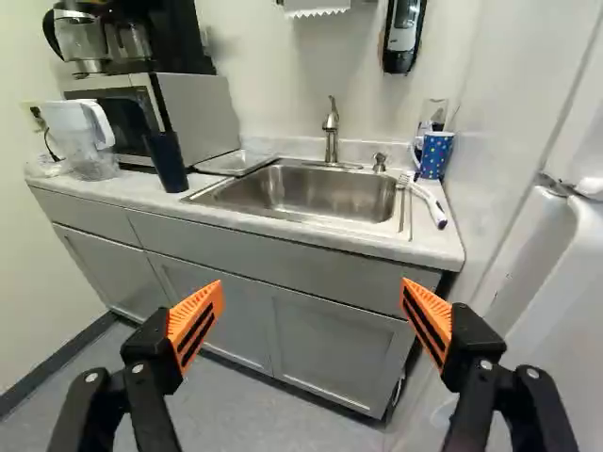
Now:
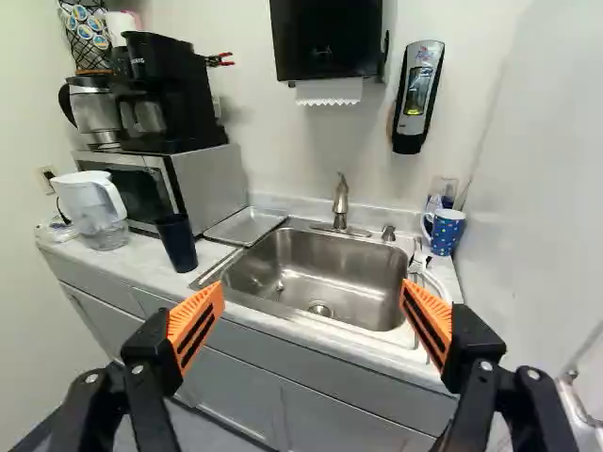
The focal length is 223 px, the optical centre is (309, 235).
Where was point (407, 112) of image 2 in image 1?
[398, 25]
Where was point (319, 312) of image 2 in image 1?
hidden
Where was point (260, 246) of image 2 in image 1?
[252, 179]
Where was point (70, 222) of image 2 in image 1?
[59, 160]
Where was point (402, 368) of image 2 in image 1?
[388, 246]
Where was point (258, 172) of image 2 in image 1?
[249, 112]
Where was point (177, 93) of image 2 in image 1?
[162, 12]
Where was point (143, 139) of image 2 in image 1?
[129, 64]
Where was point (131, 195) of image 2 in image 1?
[119, 127]
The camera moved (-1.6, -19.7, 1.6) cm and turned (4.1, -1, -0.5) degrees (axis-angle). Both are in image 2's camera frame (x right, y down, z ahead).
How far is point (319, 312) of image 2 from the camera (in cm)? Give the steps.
Same point in image 1: hidden, so can't triangulate
Depth by eye ≈ 80.2 cm
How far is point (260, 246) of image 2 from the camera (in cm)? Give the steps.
Same point in image 1: (252, 179)
Lens distortion: small
With the camera's turn undone = (252, 179) rotated by (-4.1, 1, 0.5) degrees = (257, 195)
Shift in y = 195 − 246 = -51 px
Pixels from centre = 195 − 235 = -40 px
Depth = (focal length × move down − pixels from centre × move ahead) / shift = (223 × (-19.7) − (-40) × 1.6) / (-51) = (-4393.1 − (-64)) / (-51) = -4329.1 / (-51) = 84.9 cm
